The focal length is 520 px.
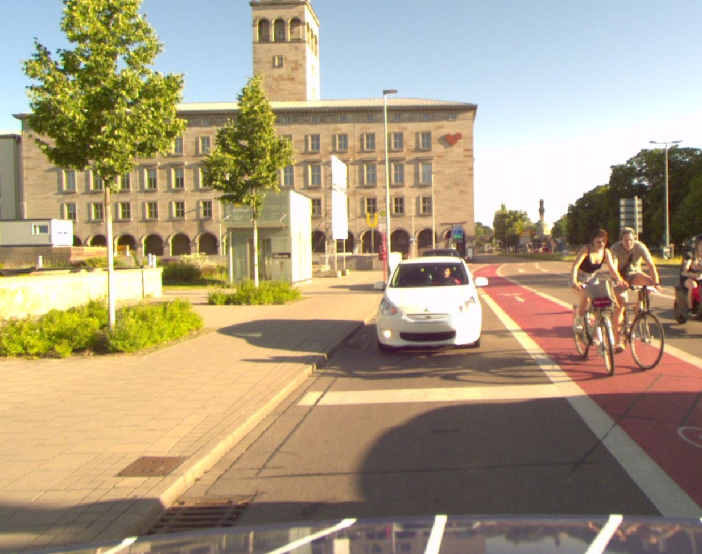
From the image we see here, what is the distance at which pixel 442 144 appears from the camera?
65.5 m

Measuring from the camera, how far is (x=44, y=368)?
27.8ft

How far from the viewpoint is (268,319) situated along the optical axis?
1318 centimetres

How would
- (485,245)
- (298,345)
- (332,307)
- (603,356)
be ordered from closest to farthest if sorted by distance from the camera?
(603,356) → (298,345) → (332,307) → (485,245)

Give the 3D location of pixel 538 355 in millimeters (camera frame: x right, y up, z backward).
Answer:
(2933, -1222, -7676)

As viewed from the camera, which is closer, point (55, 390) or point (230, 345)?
point (55, 390)

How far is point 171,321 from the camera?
984 cm

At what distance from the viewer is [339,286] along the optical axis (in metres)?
23.7

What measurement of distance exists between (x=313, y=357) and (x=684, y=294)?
6428 millimetres

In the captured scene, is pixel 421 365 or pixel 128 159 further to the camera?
pixel 128 159

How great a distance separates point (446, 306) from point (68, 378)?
5.29 meters

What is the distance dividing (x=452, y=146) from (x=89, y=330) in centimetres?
6120

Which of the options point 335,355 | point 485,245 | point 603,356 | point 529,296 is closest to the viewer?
point 603,356

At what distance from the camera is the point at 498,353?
26.6 ft

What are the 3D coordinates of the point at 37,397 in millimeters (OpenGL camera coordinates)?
(-3459, -1358, -6713)

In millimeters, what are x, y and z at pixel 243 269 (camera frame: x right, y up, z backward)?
(-4432, 381, -23904)

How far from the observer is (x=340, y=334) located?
1048cm

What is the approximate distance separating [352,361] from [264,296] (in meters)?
7.44

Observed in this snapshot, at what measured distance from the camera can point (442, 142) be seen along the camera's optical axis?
65473mm

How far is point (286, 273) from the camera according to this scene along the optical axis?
23174 millimetres

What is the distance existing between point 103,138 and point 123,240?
73.3 m

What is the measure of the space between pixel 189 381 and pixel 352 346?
3.28m

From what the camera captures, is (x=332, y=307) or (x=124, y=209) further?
(x=124, y=209)
